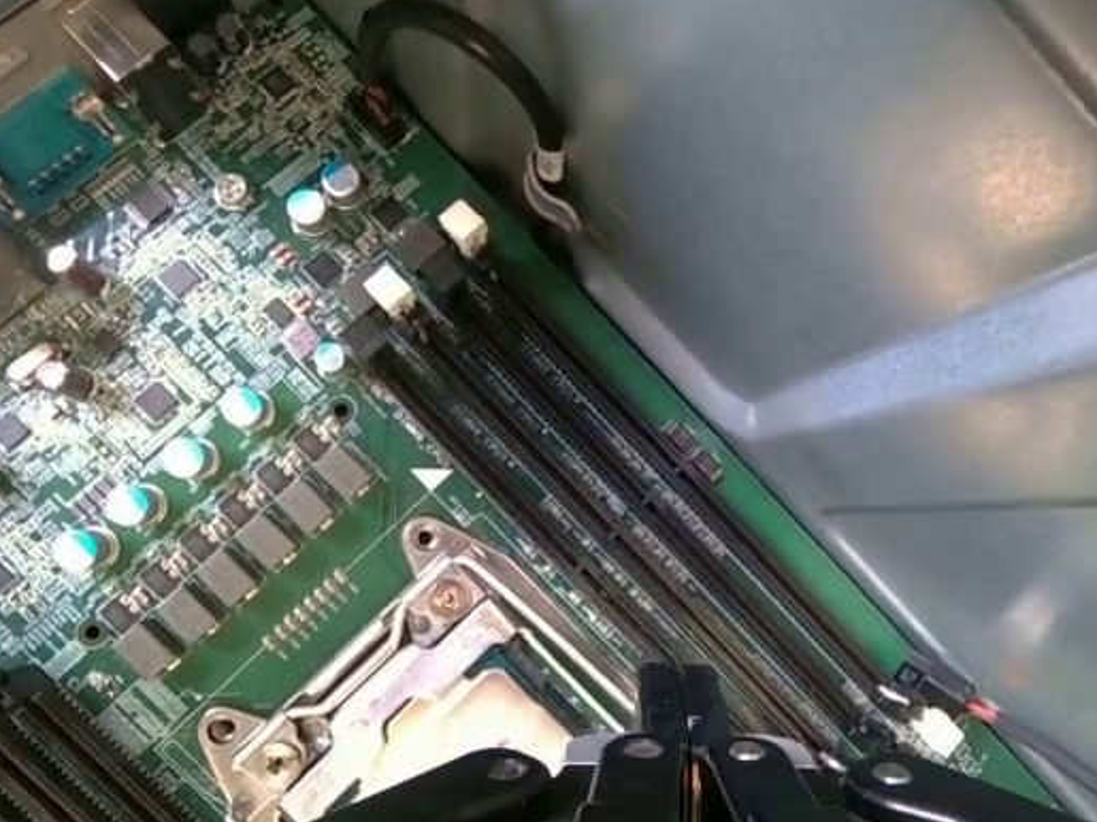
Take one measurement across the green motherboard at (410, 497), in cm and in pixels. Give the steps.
True size ≈ 13.5 cm
Edge pixels: (131, 766), (600, 314)
Apparent size = √((600 − 131)² + (766 − 314)²) = 651 px
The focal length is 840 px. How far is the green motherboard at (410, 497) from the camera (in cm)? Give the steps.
Distance from the camera = focal length × true size / apparent size = 840 × 13.5 / 651 = 17.4 cm
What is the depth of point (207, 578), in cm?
16.6
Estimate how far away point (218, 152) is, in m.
0.178
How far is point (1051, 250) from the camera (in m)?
0.085
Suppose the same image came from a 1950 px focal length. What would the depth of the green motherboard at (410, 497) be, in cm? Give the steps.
Distance from the camera = focal length × true size / apparent size = 1950 × 13.5 / 651 = 40.4 cm
